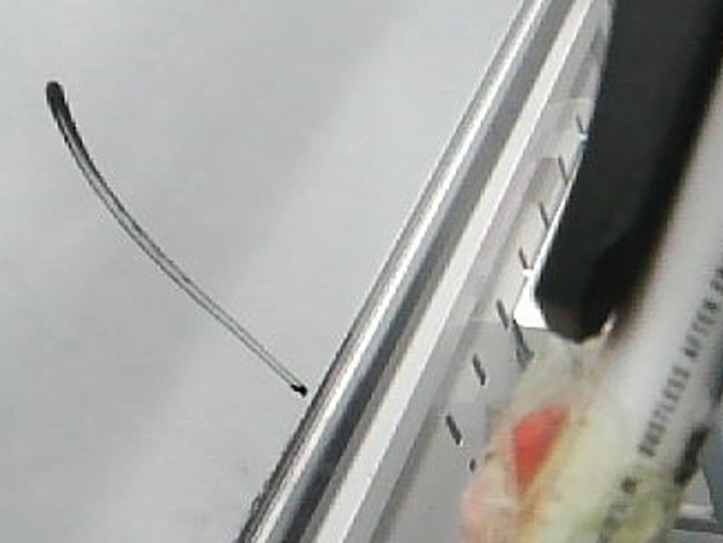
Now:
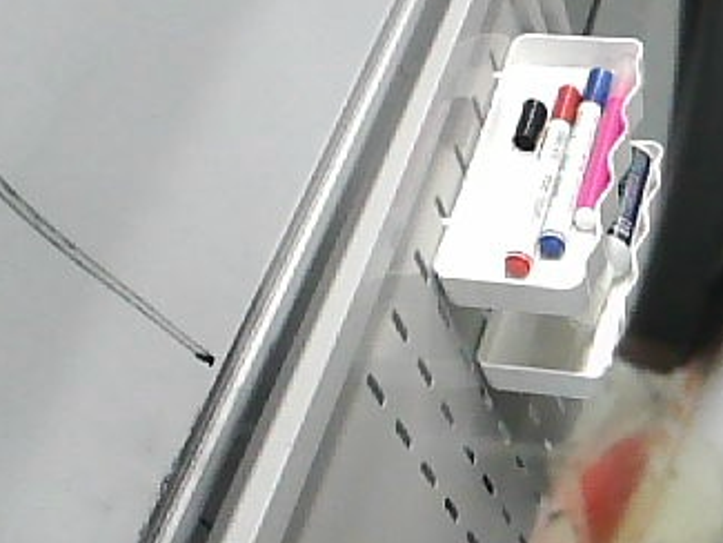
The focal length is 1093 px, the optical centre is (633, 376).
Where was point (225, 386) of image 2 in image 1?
[316, 414]
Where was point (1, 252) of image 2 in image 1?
[126, 281]
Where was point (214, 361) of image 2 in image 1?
[307, 392]
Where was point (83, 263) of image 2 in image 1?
[196, 295]
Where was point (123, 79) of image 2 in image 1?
[242, 131]
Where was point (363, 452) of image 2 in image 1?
[439, 488]
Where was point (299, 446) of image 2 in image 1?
[379, 476]
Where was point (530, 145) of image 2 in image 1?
hidden
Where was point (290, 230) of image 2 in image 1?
[382, 274]
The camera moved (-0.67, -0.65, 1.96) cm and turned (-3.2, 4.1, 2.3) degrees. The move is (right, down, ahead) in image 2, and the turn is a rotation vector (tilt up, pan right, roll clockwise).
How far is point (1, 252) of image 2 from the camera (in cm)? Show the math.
Match in image 1: (126, 281)
Lens distortion: too large to triangulate
Estimated depth ≈ 30.1 cm
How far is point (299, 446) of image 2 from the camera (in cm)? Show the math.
Match in image 1: (379, 476)
Lens distortion: small
Without the rotation = (379, 476) rotated by (3.2, -4.1, -2.3) degrees = (299, 428)
Parallax in y = 428 - 446 = -18 px
Pixels from centre = 428 - 376 = 52 px
Depth = (focal length × move down - pixels from centre × move ahead) / parallax = (1093 × (-0.65) - 52 × 1.96) / (-18) = (-710.45 - 101.92) / (-18) = -812.37 / (-18) = 45.1 cm
